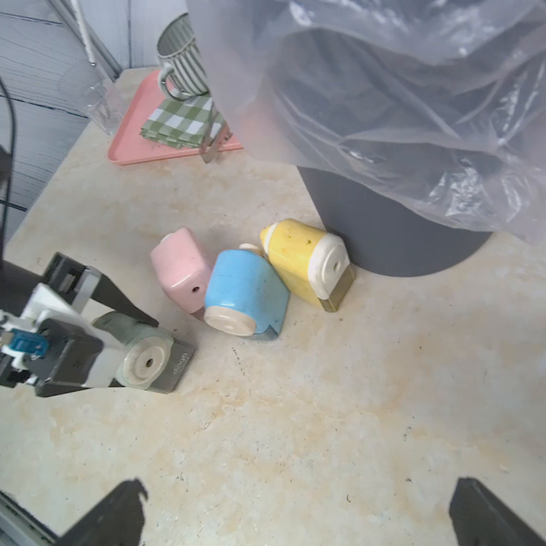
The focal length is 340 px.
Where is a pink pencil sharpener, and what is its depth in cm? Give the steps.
Position in the image: (182, 267)
Edges: (163, 289), (209, 262)
Size in the image = sqrt((209 - 163)**2 + (289 - 262)**2) = 53 px
Physical size ~ 5.3 cm
Depth = focal length * physical size / size in the image = 340 * 5.3 / 53 = 34.0 cm
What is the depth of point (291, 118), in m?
0.148
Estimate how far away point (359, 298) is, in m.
0.345
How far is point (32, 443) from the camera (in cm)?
39.9
